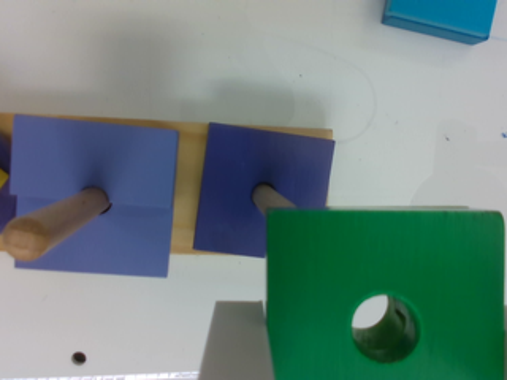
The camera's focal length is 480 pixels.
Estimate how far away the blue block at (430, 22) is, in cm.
30.5
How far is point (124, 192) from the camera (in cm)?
24.1
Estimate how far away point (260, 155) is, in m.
0.296
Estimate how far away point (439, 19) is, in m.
0.314
